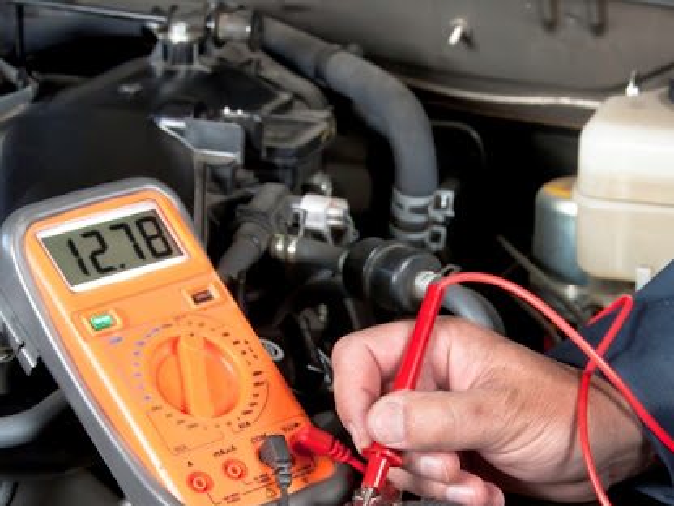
**What distance separates the rubber hose at pixel (366, 101) from the multimeter rotary dial at pixel (206, 372)?
A) 0.3 m B) 0.7 m**
A

**Need depth of the surface at (516, 12) from the camera.
A) 1.5 m B) 0.8 m**
A

**Tell me how far into the scene the surface at (277, 488) sits, measured from the camera.
A) 1.2 m B) 0.7 m C) 0.4 m**
A

**Which is nearer to the camera, would you say: the multimeter rotary dial at pixel (206, 372) or the rubber hose at pixel (366, 101)?
A) the multimeter rotary dial B) the rubber hose**
A

**I want to know how far the surface at (328, 33) is from the camera.
A) 1.5 m B) 3.8 m C) 2.4 m D) 1.0 m**
A

**If I'm looking through this camera, how far away is the surface at (298, 229)?
A) 0.9 m B) 1.3 m**
B

